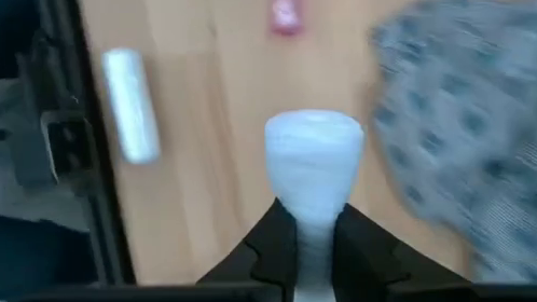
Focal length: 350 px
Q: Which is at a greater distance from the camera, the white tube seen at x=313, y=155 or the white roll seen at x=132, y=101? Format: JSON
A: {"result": "white roll"}
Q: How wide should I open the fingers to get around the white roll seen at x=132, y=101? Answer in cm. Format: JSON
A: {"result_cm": 2.5}
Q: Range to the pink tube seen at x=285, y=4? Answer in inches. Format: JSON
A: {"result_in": 9.7}
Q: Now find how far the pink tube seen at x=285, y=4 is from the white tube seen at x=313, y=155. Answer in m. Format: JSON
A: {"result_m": 0.190}
